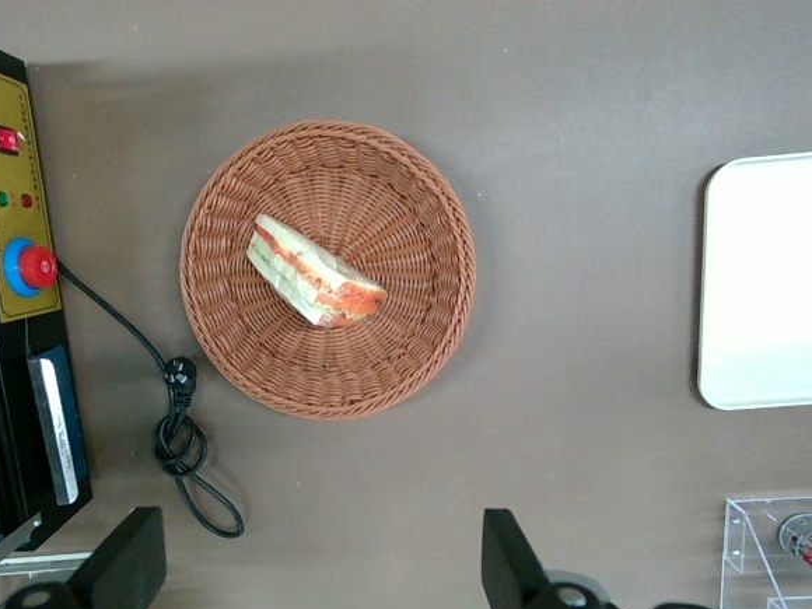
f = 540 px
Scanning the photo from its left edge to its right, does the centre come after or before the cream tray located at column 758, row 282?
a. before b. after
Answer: a
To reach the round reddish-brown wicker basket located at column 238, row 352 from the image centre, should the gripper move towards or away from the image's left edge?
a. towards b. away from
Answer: a
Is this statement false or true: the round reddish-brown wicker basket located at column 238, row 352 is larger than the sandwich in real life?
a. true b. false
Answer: a
